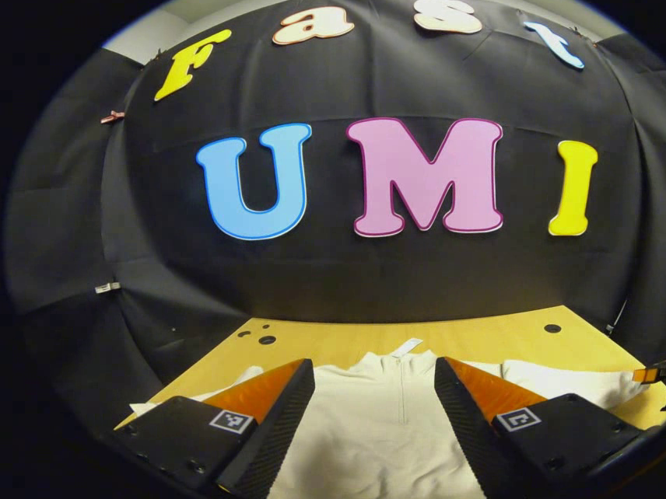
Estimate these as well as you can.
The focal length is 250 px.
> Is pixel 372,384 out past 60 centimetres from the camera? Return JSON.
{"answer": false}
